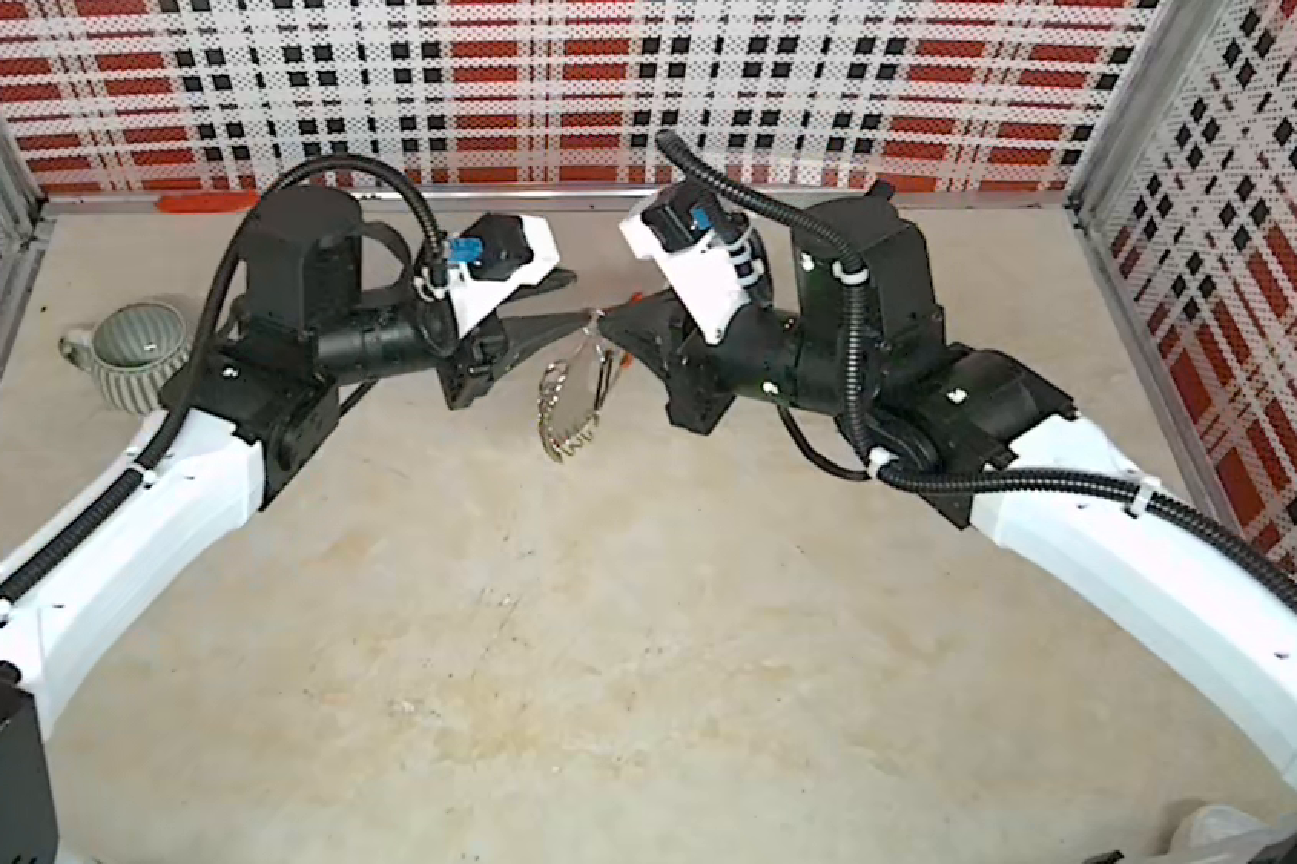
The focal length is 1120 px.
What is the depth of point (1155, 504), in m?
0.504
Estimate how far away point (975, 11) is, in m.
1.114
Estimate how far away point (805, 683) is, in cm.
89.5
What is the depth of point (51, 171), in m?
1.268
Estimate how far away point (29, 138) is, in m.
1.229
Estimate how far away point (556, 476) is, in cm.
103.0
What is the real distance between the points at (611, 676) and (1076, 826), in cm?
35.5
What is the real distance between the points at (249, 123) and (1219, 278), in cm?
98.9
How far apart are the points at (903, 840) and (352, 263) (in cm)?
59.3
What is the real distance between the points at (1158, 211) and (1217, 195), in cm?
9.6
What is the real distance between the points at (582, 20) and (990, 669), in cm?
69.8
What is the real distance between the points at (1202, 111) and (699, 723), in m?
0.768
